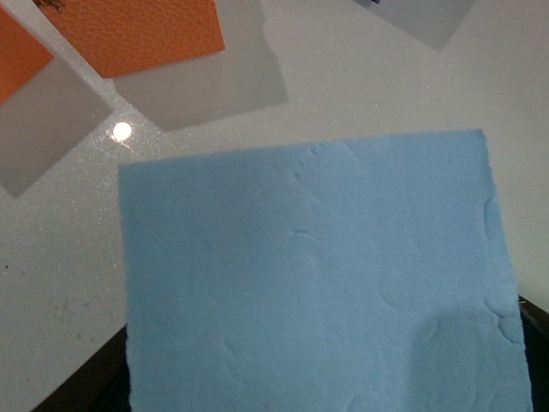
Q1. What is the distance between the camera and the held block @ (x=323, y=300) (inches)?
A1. ~2.5 in.

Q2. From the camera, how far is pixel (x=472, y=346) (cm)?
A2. ~6.4 cm.

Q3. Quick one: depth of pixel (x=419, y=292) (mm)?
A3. ~65 mm.

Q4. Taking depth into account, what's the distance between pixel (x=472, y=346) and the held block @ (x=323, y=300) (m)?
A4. ~0.024 m.

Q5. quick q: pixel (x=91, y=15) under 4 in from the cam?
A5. No.

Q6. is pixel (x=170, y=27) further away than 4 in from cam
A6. Yes.

